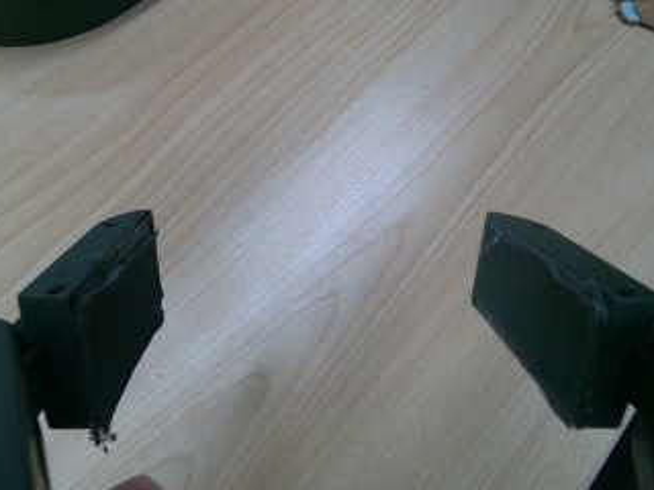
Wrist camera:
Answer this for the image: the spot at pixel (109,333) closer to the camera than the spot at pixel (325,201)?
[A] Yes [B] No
A
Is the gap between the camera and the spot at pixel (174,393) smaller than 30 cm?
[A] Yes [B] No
A
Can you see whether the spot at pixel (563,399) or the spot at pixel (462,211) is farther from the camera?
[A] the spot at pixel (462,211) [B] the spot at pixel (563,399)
A
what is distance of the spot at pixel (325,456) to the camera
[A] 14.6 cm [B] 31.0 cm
A
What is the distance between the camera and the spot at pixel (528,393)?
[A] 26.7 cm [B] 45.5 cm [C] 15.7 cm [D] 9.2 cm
C
